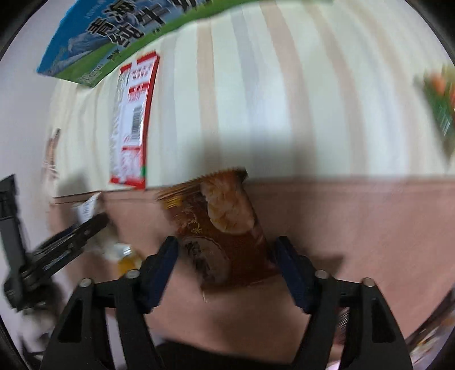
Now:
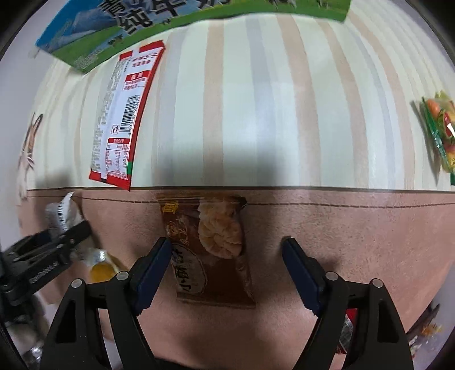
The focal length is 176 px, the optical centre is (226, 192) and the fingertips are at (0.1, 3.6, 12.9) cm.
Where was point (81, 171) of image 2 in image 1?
[101, 177]
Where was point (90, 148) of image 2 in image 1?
[107, 157]
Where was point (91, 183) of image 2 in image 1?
[111, 187]
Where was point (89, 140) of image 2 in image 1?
[105, 149]
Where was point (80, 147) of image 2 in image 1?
[98, 156]
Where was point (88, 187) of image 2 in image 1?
[111, 189]
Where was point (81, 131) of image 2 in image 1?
[97, 140]
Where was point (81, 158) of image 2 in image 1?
[100, 166]
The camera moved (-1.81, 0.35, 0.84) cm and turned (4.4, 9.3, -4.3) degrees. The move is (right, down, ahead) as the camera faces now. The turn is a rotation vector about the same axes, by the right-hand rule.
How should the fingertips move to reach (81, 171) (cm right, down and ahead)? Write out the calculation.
Same point in image 1: (101, 177)
Lens distortion: too large to triangulate
Depth by eye: about 14.2 cm
Right of the camera: about -15.8 cm
Down from the camera: about -2.4 cm
Offset = (right, down, depth) - fingertips = (-15.8, -2.4, 14.2) - (0.1, 3.6, 12.9) = (-15.9, -6.0, 1.3) cm
If I closed now, would that point be between the fingertips? no
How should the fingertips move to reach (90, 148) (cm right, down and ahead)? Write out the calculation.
Same point in image 1: (107, 157)
Lens distortion: too large to triangulate
Depth by eye: about 13.6 cm
Right of the camera: about -13.9 cm
Down from the camera: about -4.5 cm
Offset = (right, down, depth) - fingertips = (-13.9, -4.5, 13.6) - (0.1, 3.6, 12.9) = (-14.0, -8.1, 0.7) cm
If I closed now, would that point be between the fingertips? no
